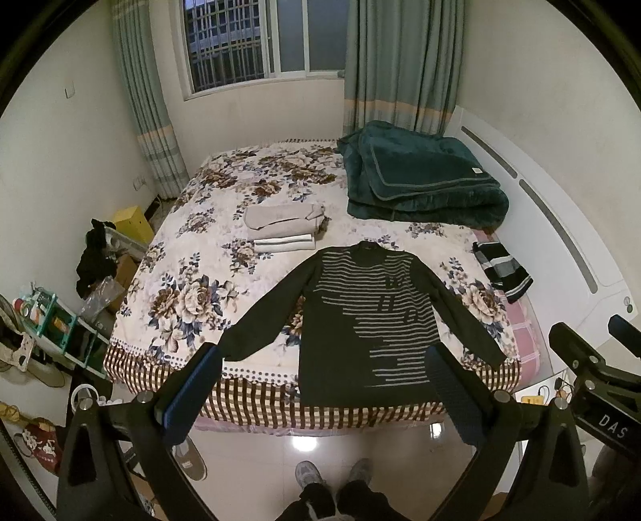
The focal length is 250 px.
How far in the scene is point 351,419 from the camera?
608 mm

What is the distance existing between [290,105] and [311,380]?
185.6 cm

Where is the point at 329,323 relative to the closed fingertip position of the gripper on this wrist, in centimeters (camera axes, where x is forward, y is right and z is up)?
(64.6, 1.7, -14.3)

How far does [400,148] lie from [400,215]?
32.6 cm

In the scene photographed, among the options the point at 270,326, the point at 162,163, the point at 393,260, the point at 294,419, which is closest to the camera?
the point at 294,419

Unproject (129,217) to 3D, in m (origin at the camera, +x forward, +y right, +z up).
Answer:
(1.362, -1.460, 0.383)

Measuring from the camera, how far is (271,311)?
2.600 ft

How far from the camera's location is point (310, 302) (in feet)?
2.713

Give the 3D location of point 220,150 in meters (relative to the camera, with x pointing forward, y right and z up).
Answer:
(1.846, -0.927, 1.052)

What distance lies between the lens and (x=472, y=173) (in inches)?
36.84

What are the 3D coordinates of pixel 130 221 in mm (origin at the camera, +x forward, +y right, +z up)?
(1366, -1443, 348)

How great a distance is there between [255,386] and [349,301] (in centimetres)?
41.7

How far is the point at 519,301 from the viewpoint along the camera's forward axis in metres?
0.813

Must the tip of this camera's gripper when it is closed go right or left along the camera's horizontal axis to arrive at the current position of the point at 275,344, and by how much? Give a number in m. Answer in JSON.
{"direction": "left", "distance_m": 0.154}

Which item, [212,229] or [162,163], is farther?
[162,163]

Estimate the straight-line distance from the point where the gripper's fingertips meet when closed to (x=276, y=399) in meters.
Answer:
0.610

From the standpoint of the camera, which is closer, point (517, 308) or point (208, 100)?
point (517, 308)

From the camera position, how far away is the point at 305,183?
1.280m

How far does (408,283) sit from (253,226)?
632 mm

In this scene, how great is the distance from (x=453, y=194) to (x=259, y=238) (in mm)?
864

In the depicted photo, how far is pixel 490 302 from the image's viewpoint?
2.667 ft

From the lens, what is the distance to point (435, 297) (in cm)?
81.4

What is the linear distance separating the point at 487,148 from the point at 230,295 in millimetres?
1573

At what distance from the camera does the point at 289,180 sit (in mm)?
1295

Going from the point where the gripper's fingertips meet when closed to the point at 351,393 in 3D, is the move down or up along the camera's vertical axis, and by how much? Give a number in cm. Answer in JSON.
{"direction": "down", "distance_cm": 32.4}

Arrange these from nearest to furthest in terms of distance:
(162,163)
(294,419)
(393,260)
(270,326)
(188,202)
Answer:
1. (294,419)
2. (270,326)
3. (393,260)
4. (188,202)
5. (162,163)

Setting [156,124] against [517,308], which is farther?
[156,124]
